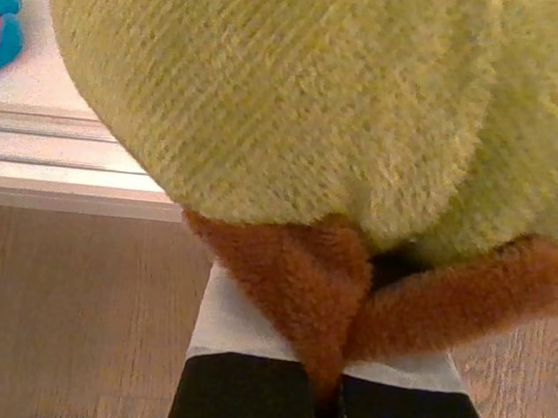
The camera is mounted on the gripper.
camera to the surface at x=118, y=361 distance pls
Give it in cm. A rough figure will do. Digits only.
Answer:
67
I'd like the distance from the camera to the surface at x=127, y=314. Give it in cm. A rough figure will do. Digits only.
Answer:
69
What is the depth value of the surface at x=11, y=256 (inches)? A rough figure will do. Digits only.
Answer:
27
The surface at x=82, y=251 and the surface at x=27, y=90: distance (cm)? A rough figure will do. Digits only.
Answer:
22
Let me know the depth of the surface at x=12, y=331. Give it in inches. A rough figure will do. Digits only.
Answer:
26
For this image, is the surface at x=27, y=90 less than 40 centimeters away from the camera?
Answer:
No.
